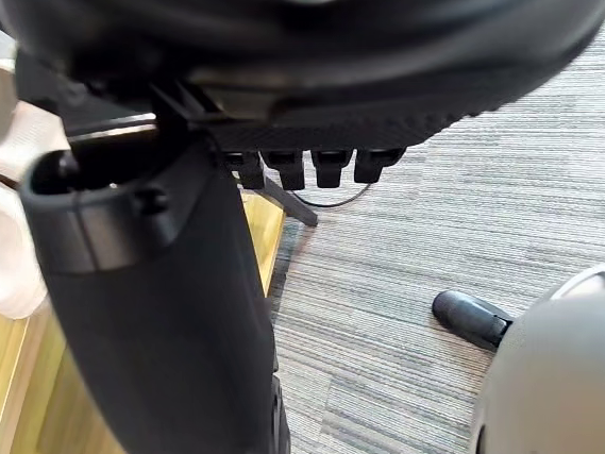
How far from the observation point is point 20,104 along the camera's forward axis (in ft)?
0.86

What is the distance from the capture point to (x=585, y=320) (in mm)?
126

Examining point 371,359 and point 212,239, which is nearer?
point 212,239

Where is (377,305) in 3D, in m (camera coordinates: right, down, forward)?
(0.142, 0.149, 0.598)

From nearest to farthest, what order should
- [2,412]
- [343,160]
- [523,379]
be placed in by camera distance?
1. [343,160]
2. [523,379]
3. [2,412]

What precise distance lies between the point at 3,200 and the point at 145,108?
267mm

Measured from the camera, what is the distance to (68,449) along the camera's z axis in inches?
17.09

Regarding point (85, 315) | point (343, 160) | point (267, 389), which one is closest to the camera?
point (85, 315)

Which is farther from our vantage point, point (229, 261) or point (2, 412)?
point (2, 412)

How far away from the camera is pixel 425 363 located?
54.5cm

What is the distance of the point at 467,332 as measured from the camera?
505mm

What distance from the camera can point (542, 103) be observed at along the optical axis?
1.880 feet

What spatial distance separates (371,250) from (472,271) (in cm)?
17.6

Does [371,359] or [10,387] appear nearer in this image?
[10,387]

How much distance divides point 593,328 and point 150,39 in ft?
0.54

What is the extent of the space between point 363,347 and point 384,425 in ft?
0.43

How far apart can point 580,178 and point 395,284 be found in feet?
1.12

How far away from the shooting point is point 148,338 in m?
0.04

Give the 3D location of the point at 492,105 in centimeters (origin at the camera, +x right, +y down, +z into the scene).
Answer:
(3.1, -1.9, 5.2)

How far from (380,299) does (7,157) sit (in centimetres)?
55.4

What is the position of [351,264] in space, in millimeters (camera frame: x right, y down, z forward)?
(98, 76, 638)

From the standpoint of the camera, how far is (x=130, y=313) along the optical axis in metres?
0.04

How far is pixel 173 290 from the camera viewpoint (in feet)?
0.15
